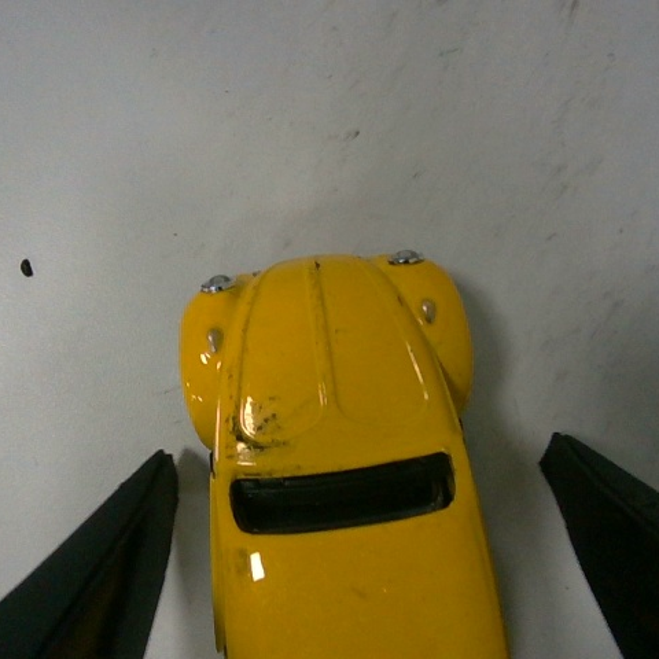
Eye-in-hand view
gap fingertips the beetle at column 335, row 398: 2 cm
